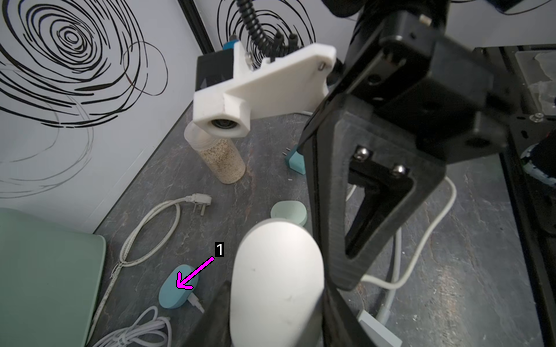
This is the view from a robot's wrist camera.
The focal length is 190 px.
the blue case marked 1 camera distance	0.292 m
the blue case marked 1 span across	0.044 m
